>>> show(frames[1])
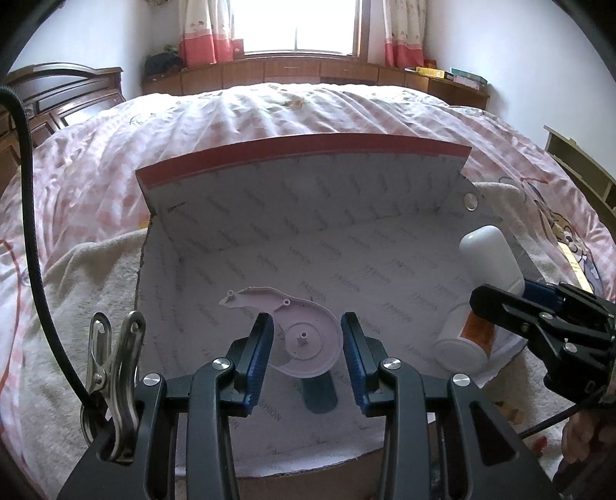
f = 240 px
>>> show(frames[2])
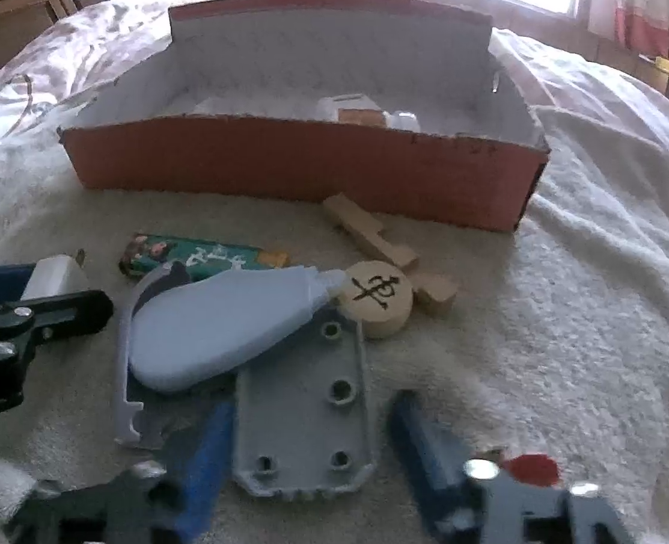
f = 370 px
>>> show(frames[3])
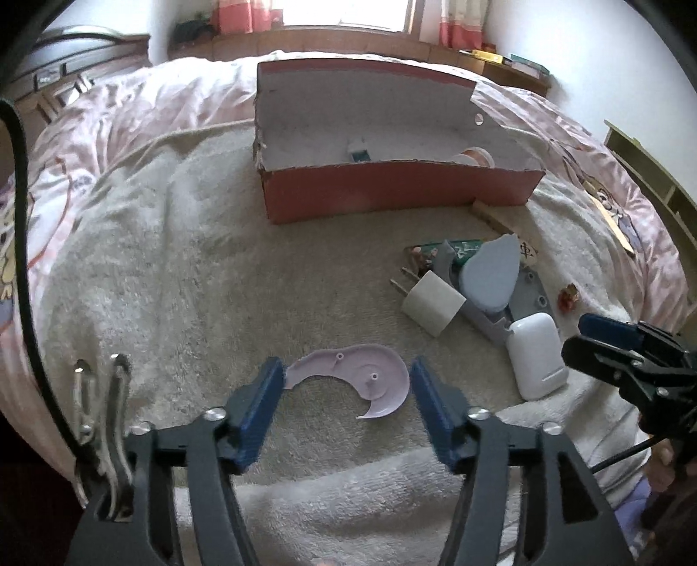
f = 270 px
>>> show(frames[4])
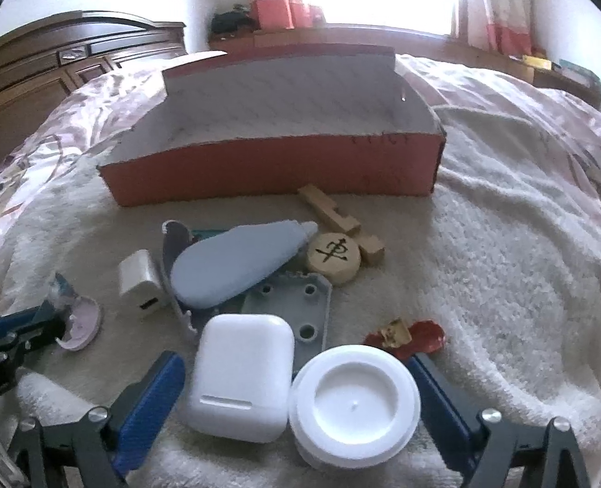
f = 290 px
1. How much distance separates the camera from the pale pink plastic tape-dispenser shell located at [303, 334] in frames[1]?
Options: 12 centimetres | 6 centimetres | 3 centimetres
12 centimetres
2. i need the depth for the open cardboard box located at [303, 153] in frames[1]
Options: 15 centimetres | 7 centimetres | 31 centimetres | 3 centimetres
15 centimetres
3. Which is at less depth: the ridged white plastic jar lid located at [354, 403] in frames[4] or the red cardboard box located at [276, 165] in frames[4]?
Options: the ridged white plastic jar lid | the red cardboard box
the ridged white plastic jar lid
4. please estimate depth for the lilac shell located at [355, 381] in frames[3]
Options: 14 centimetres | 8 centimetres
14 centimetres
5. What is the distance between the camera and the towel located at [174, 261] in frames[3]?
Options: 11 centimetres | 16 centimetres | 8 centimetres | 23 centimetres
16 centimetres
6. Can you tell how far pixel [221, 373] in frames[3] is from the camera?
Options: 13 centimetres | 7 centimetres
13 centimetres
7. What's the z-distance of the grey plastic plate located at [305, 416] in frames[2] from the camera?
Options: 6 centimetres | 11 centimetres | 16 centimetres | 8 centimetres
11 centimetres
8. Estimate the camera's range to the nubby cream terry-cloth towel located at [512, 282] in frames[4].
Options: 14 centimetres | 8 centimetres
14 centimetres
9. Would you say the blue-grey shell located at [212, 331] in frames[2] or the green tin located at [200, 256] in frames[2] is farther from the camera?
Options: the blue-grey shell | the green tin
the green tin
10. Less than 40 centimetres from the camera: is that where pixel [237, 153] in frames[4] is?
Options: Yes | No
Yes
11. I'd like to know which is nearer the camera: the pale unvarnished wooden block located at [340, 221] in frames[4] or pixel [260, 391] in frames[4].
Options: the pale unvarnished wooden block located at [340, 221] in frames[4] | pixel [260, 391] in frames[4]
pixel [260, 391] in frames[4]
